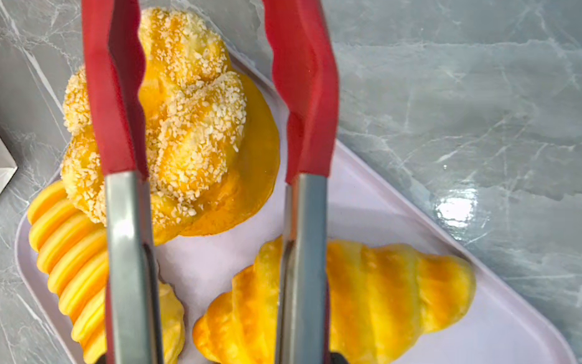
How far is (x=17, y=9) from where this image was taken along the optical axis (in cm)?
34.6

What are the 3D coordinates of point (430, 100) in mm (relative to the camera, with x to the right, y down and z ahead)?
(81, -46, 263)

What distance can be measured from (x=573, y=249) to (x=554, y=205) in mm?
21

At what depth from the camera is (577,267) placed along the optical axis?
0.242 meters

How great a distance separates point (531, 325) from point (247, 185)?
6.16 inches

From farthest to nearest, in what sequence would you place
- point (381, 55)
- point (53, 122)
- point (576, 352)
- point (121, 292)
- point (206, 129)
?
point (53, 122) → point (381, 55) → point (576, 352) → point (206, 129) → point (121, 292)

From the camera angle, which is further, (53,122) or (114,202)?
(53,122)

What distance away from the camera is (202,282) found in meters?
0.276

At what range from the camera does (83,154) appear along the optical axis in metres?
0.214

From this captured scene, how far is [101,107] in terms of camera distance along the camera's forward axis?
83mm

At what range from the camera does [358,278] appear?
221 mm

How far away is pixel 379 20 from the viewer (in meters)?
0.274

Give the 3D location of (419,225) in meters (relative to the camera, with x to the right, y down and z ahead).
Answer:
(0.069, 0.021, 0.253)

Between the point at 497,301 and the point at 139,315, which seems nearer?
the point at 139,315

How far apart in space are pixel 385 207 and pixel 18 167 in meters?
0.289

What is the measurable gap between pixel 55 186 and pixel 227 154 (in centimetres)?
14.7

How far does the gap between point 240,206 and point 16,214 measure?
0.211m

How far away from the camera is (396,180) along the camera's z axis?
0.262 m

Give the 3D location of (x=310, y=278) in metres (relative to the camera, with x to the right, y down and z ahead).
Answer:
(0.003, 0.018, 0.091)

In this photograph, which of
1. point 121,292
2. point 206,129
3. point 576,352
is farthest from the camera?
point 576,352

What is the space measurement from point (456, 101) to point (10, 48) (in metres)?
0.366

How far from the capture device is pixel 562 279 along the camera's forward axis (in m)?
0.243
